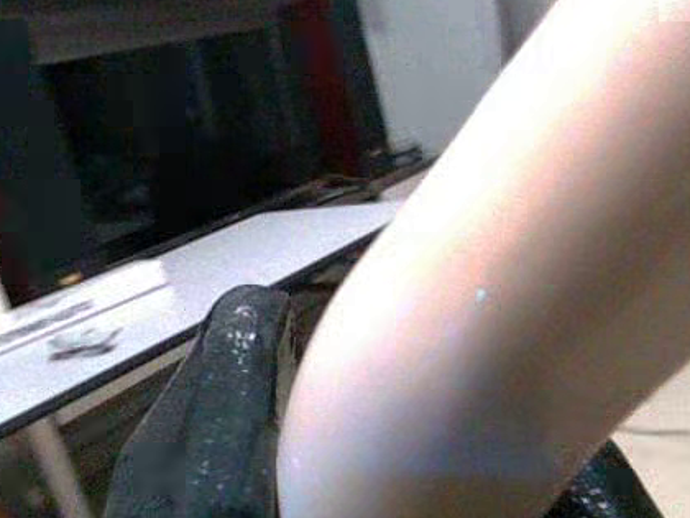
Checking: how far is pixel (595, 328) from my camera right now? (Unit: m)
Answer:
0.065
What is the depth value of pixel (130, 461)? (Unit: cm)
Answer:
6.2
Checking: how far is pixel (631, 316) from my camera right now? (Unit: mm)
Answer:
65
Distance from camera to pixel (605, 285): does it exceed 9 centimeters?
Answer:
No.
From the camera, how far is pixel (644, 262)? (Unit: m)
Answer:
0.063
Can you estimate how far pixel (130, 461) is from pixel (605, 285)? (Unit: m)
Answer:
0.048
